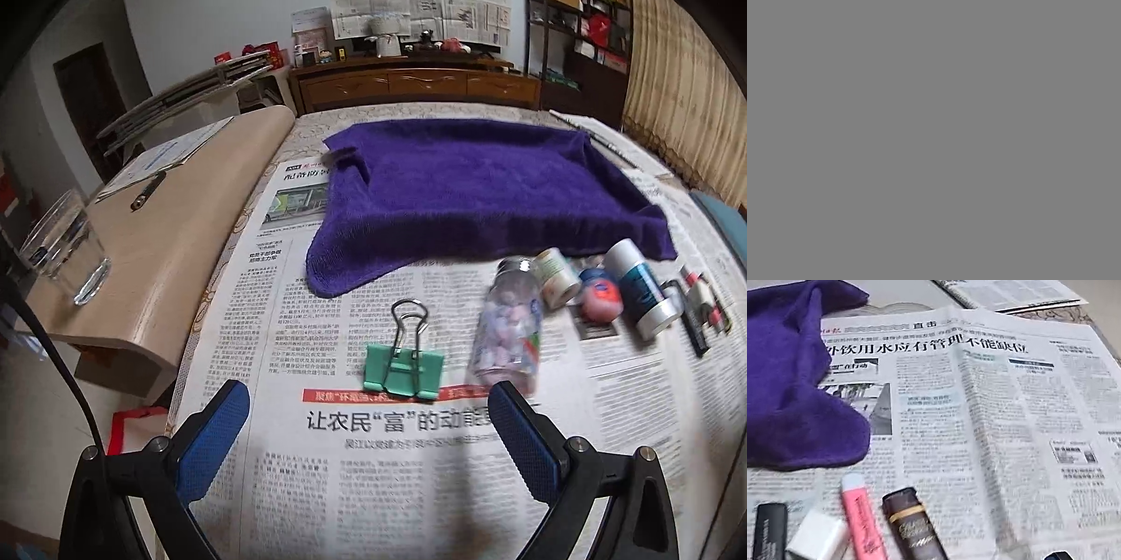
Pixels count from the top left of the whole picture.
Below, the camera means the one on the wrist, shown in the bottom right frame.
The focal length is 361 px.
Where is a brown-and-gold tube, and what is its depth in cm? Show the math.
Pixel: (924, 549)
Opposite edges: (903, 558), (940, 541)
Apparent span = sqrt((940 - 903)**2 + (558 - 541)**2) = 41 px
True span ~ 2.4 cm
Depth = focal length * true span / apparent span = 361 * 2.4 / 41 = 21.1 cm
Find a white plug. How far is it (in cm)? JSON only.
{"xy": [817, 542], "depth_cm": 19.2}
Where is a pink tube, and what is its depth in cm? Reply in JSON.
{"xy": [864, 536], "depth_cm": 20.8}
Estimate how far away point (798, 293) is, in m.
0.36
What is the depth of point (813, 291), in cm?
34.6
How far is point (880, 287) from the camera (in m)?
0.43
